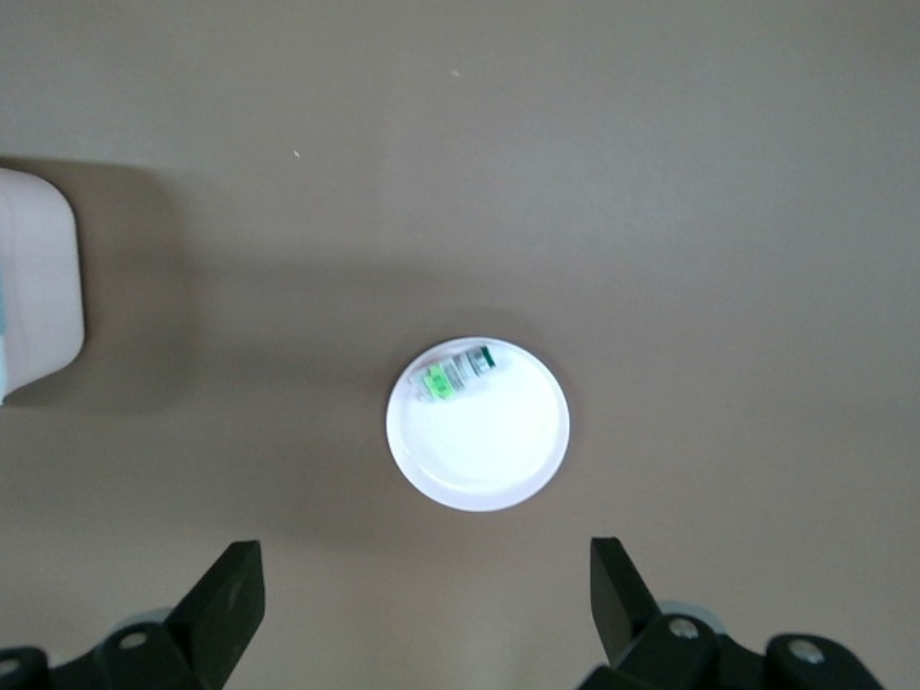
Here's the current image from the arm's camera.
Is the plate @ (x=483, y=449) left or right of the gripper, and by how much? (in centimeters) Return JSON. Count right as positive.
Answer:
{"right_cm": 3.6}
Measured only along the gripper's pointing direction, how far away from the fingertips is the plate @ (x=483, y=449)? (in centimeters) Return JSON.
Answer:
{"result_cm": 41.1}
